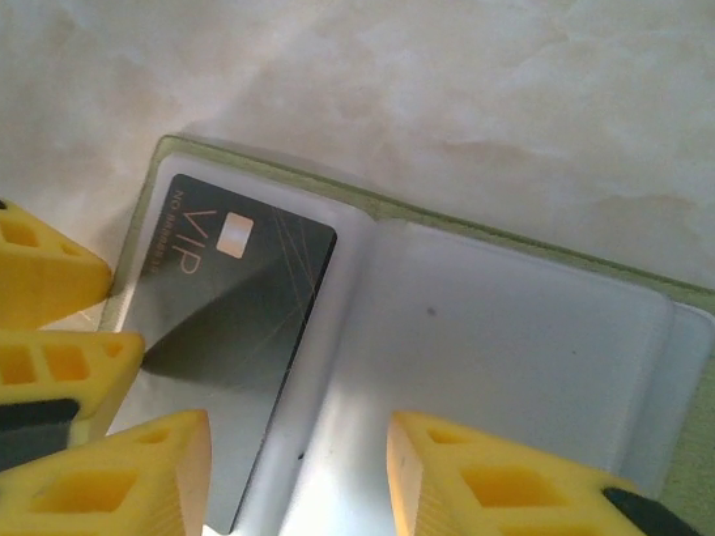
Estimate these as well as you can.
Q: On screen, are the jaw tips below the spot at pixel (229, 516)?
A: No.
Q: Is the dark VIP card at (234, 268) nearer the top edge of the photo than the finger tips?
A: Yes.
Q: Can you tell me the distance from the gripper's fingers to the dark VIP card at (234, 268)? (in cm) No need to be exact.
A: About 6 cm.
